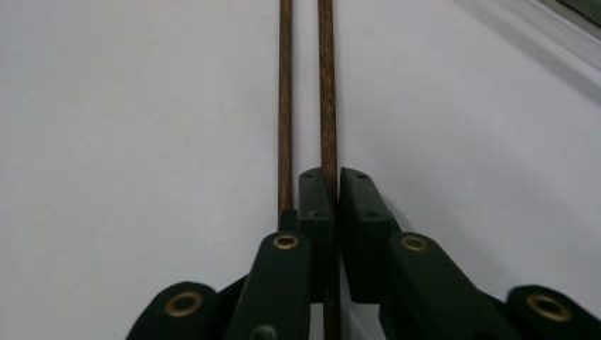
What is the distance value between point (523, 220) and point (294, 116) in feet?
0.306

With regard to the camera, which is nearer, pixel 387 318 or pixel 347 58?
pixel 387 318

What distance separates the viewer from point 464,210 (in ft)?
0.364

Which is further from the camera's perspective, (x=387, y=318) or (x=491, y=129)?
(x=491, y=129)

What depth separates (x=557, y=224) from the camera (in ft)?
0.350

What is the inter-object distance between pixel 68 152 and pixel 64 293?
0.186ft

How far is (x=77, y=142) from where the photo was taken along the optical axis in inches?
5.07

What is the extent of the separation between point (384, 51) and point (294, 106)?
0.164 feet

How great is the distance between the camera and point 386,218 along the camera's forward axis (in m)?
0.072

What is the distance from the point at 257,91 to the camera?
0.134 m

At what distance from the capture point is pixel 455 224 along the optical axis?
0.358 feet

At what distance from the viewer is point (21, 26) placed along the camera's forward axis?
0.157 metres

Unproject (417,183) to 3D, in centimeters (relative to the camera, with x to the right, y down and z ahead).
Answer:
(4.4, 0.5, 11.5)

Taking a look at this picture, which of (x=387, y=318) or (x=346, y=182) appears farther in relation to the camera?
(x=346, y=182)

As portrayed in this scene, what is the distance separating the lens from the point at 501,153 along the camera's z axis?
0.388ft

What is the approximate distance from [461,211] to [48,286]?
0.148m

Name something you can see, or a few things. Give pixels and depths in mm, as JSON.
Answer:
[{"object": "chopsticks", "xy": [326, 85], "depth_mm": 133}, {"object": "white table", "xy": [107, 106], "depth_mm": 135}]

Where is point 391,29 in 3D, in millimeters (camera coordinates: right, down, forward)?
(43, -66, 144)
